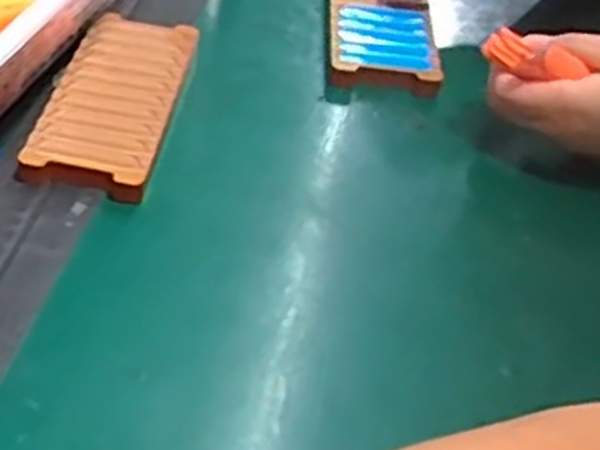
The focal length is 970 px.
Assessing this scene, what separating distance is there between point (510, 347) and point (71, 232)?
0.23 meters

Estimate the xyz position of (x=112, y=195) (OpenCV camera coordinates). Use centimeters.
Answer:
(-10.5, -1.6, 53.9)

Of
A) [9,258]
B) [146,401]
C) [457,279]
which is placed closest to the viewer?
[146,401]

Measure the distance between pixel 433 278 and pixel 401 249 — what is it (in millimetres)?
23

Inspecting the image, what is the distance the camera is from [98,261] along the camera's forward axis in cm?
50.2

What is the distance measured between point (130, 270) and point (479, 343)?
18.0cm

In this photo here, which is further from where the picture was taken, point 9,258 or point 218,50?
point 218,50

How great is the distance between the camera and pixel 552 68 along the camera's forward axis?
23.35 inches

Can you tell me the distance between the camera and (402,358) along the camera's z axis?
0.49m

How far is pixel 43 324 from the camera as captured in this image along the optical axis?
46.3 cm

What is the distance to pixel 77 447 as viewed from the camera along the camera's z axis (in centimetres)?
42.2

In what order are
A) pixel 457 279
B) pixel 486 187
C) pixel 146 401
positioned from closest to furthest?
pixel 146 401 → pixel 457 279 → pixel 486 187

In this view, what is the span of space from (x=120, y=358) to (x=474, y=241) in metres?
0.22

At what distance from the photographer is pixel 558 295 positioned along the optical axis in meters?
0.56

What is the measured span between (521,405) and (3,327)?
251 millimetres

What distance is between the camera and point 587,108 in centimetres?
58.5

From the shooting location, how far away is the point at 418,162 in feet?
2.00

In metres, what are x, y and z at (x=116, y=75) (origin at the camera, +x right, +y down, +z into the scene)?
(-0.116, -0.095, 0.609)

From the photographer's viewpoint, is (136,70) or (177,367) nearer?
(177,367)

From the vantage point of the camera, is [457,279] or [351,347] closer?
[351,347]

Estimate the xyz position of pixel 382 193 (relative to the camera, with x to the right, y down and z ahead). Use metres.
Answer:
(0.047, -0.019, 0.574)

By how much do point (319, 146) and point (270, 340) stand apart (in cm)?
15.6

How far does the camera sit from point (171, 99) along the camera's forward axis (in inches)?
23.56
